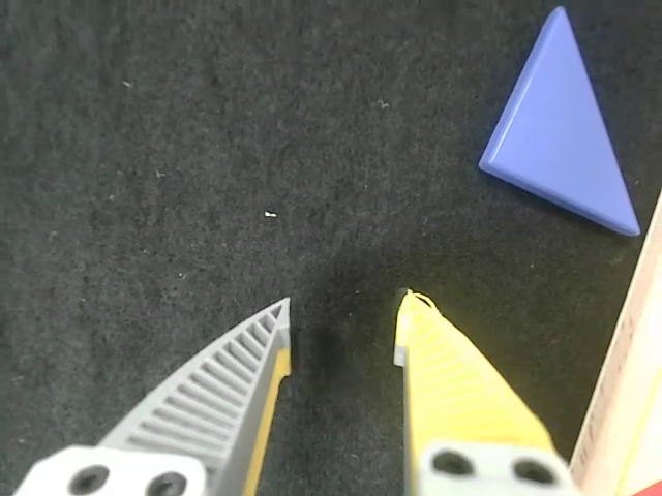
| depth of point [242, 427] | 0.088m. |
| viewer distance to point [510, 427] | 0.083m. |
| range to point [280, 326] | 0.119m. |
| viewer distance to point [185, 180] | 0.137m. |
